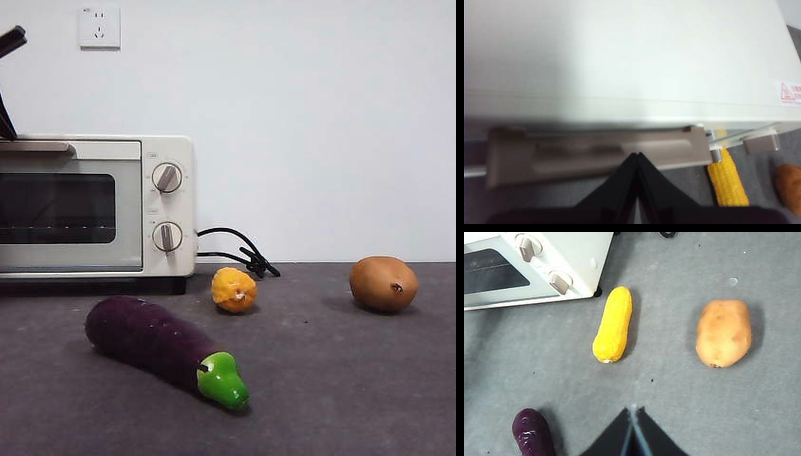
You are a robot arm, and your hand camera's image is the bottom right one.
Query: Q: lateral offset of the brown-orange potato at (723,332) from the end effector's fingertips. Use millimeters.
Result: 102 right
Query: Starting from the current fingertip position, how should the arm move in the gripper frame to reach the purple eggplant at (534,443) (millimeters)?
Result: 133 left, 206 down, 260 forward
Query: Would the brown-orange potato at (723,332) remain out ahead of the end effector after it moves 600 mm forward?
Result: Nope
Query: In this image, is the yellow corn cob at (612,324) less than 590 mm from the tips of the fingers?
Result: Yep
